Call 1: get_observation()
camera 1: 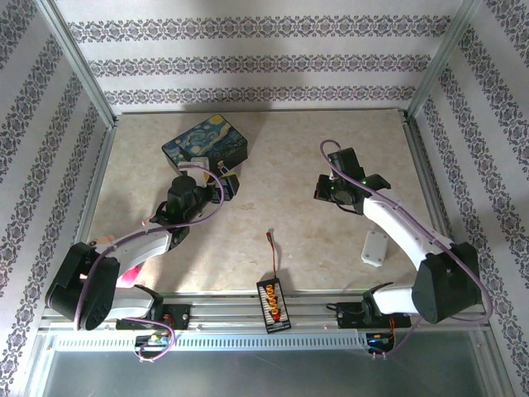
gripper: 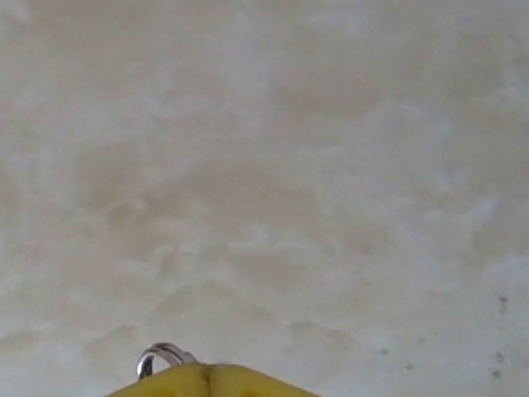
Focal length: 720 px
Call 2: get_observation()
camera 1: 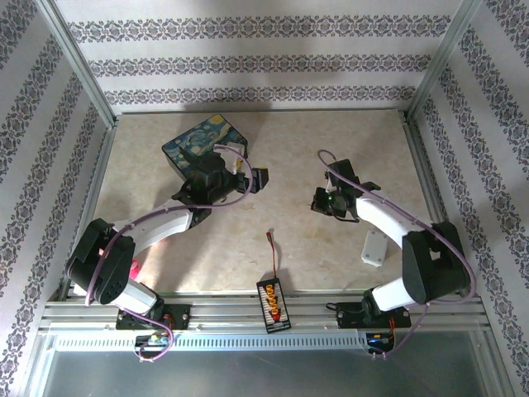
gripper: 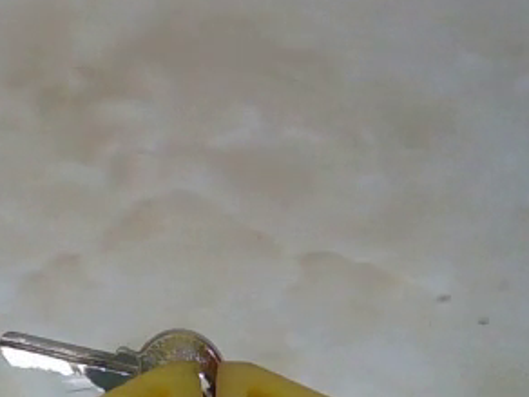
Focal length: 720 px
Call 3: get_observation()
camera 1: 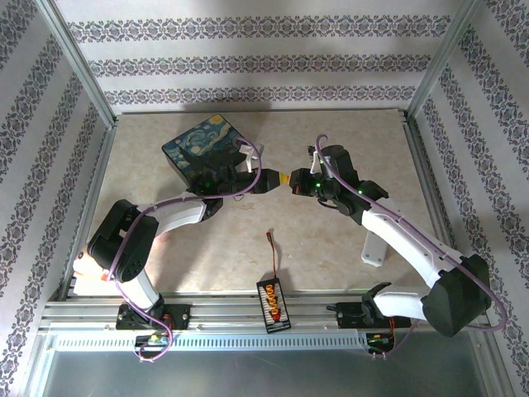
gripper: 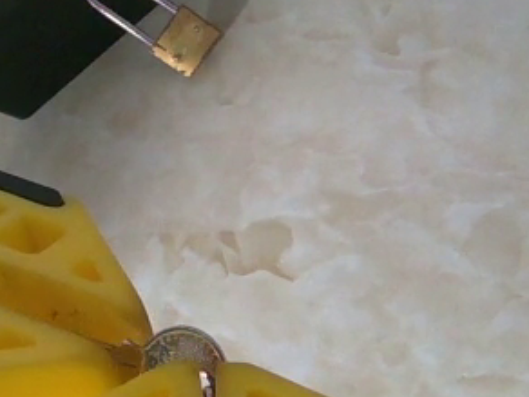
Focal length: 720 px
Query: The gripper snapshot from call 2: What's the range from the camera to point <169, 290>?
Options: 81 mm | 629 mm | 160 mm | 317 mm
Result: 160 mm
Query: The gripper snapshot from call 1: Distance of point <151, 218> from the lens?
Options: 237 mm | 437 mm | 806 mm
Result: 237 mm
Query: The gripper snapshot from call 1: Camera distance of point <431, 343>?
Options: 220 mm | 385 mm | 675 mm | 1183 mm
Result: 220 mm
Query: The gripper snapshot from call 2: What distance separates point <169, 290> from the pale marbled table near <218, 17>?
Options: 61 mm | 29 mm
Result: 61 mm
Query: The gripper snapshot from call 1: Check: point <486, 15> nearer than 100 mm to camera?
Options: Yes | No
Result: No
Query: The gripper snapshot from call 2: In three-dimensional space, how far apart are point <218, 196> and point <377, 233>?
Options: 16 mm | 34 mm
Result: 34 mm
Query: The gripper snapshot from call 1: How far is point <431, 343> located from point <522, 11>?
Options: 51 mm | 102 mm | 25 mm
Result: 102 mm
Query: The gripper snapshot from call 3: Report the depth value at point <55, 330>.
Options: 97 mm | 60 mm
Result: 97 mm
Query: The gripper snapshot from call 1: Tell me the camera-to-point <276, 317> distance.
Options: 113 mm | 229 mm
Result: 229 mm
